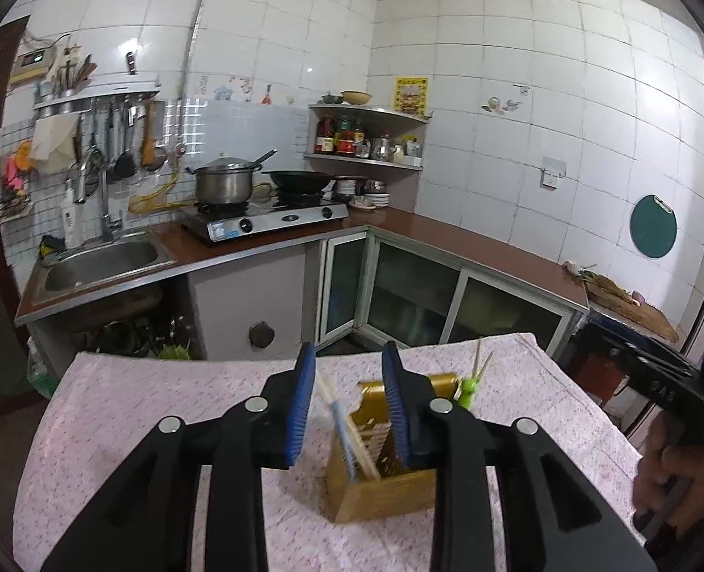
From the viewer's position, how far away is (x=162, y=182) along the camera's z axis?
1064 millimetres

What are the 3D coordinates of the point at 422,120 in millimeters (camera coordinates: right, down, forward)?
(446, -1036, 1568)

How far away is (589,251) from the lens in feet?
3.947

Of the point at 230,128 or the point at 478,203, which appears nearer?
the point at 230,128

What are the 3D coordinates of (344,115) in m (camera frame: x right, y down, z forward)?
(-0.040, -1.074, 1.595)

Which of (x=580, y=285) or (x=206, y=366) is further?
(x=580, y=285)

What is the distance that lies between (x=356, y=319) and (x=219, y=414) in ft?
4.429

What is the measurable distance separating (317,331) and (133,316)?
89.9 centimetres

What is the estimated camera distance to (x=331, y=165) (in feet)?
5.887

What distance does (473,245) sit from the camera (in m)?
1.378

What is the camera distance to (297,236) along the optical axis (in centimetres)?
112.8

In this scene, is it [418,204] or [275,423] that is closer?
[275,423]

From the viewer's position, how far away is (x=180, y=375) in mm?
409

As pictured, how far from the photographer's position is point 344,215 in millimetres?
1393

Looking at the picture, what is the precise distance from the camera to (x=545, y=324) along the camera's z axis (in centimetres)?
100.2

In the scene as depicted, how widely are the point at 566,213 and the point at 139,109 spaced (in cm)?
216.5

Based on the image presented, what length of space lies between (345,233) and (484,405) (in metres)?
1.034

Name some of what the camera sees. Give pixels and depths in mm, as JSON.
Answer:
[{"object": "sink", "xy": [99, 263], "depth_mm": 706}, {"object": "stove", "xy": [263, 216], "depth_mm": 1041}, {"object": "green-handled utensil", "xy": [469, 387], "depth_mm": 266}, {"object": "yellow-brown utensil holder", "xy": [380, 493], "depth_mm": 212}, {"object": "light blue spoon", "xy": [343, 432], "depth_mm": 243}, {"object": "pink-clothed table", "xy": [113, 404], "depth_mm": 308}]
